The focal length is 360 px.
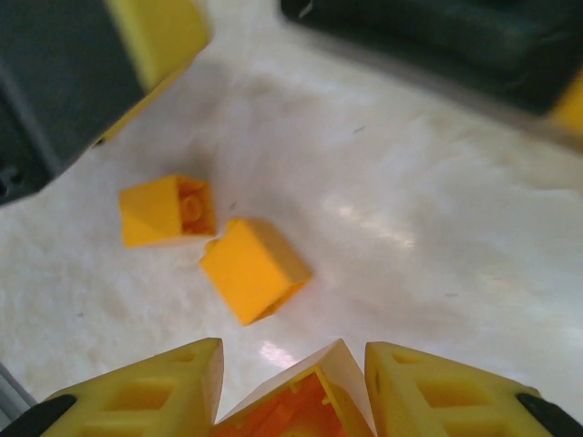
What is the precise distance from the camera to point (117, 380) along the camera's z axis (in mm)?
69

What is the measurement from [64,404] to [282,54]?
7.30 inches

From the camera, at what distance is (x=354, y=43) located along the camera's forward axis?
5.91 inches

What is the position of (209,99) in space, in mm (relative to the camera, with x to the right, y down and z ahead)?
(-48, -73, 212)

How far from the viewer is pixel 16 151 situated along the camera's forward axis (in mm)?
96

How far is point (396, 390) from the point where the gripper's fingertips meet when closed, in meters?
0.033

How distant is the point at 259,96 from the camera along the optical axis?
0.199m

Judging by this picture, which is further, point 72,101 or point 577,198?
point 577,198

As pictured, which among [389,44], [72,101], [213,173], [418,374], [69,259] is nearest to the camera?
[418,374]

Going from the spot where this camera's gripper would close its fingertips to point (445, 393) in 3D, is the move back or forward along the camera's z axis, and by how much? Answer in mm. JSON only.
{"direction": "back", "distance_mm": 22}

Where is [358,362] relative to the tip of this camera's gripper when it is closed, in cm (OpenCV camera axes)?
(3.1, 3.2, 7.8)

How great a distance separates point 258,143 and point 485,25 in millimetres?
117

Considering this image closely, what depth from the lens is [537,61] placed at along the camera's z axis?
113mm

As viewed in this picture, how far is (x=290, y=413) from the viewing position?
0.114 meters

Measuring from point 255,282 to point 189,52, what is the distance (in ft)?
0.310

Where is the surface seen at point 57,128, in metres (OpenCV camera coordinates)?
(-0.062, -0.025, 0.094)

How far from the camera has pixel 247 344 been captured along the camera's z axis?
19.5cm

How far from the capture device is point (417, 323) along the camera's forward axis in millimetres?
163

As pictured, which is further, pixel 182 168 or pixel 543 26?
pixel 182 168

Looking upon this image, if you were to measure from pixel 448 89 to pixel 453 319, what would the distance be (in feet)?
0.340

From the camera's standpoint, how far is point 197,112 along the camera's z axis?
0.215 m

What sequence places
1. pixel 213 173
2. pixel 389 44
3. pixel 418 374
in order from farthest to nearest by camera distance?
pixel 213 173
pixel 389 44
pixel 418 374

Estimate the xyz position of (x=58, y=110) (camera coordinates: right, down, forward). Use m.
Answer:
(-0.061, -0.029, 0.093)

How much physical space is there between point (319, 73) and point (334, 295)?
115 millimetres

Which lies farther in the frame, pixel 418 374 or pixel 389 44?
pixel 389 44

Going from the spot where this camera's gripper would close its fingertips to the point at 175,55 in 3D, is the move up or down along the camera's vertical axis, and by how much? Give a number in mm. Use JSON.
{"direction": "up", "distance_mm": 86}
